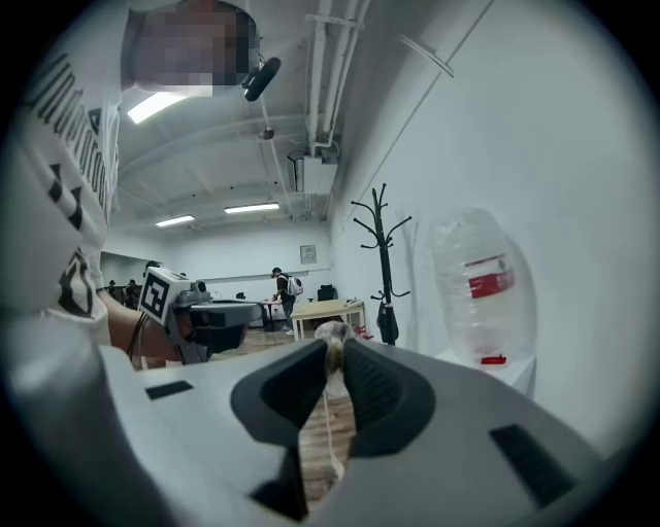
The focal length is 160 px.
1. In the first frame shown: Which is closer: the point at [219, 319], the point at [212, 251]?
the point at [219, 319]
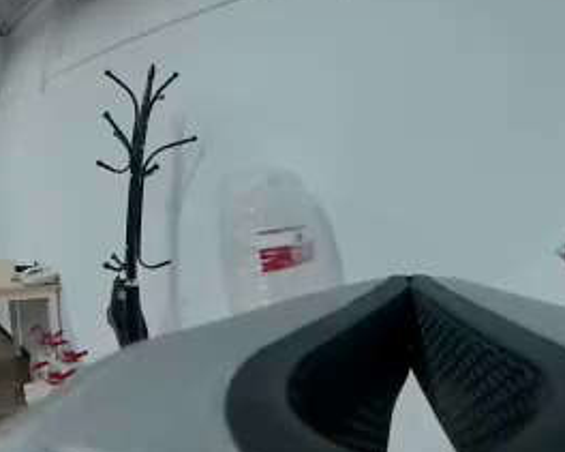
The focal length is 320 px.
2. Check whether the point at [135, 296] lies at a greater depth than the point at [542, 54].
yes
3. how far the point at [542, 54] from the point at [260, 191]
0.91 m
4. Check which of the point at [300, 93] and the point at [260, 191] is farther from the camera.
the point at [300, 93]
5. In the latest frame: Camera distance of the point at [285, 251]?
0.88 m
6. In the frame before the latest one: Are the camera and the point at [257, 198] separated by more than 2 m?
yes
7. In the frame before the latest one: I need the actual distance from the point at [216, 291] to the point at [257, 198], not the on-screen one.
2.96 m
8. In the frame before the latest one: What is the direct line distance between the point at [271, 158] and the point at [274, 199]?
1.19 m
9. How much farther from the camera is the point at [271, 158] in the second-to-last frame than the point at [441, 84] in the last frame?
1.67 m
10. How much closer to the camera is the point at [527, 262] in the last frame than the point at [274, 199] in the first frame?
2.84 m
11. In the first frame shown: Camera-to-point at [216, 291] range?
3.90 m
